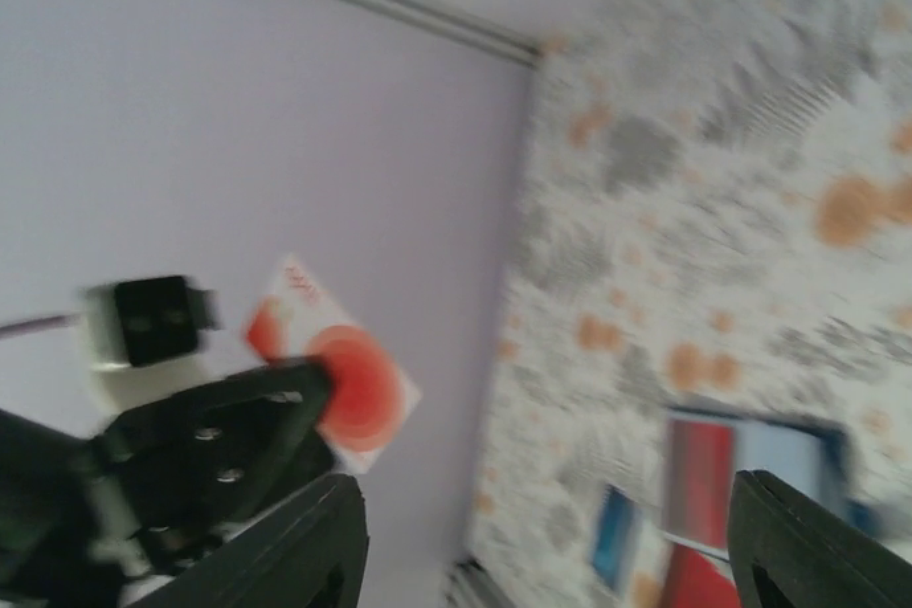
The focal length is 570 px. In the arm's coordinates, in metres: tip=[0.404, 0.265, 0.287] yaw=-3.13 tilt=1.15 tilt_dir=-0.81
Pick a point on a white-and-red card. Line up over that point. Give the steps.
White-and-red card: at (299, 326)
Spot straight below the gripper: right of the image
Gap right in the image ≈ -0.169 m
Gap up in the image ≈ 0.062 m
Image right, in the arm's axes = (cos(yaw), sin(yaw)) = (cos(-3.13), sin(-3.13)) = (-1.000, -0.012)
Image up, in the arm's axes = (-sin(yaw), cos(yaw)) = (0.012, -1.000)
Move = gap right × image right + gap up × image up = -0.169 × (-1.000, -0.012) + 0.062 × (0.012, -1.000) = (0.170, -0.060) m
Target = tip + move = (0.404, 0.265) + (0.170, -0.060) = (0.574, 0.205) m
Distance to move = √(0.170² + (-0.060)²) = 0.180 m
Lined up before the move (within 0.02 m)? 0.180 ≥ 0.02, so no
